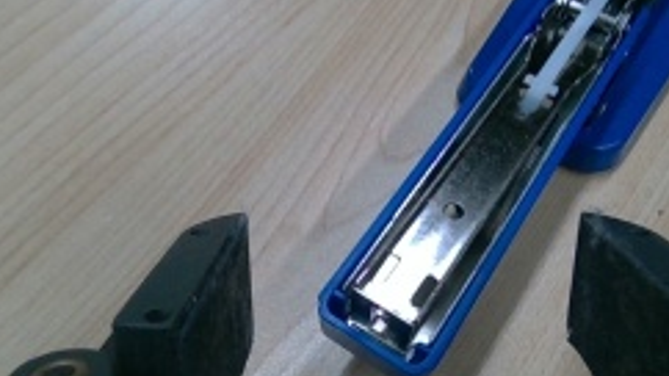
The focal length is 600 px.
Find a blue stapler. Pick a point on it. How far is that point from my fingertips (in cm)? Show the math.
Where the fingertips would meet: pixel (399, 264), depth ≈ 11.4 cm
Blue stapler: pixel (587, 51), depth ≈ 14.9 cm
Forward = object depth - fingertip depth = 14.9 - 11.4 = 3.5 cm
Right of the fingertips ≈ 5.0 cm
Down from the fingertips ≈ -5.0 cm
Distance = √(forward² + right² + down²) = √(3.5² + 5.0² + (-5.0)²) = 7.9 cm
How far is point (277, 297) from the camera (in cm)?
15.2
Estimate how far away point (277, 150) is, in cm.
17.3
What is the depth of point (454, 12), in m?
0.198
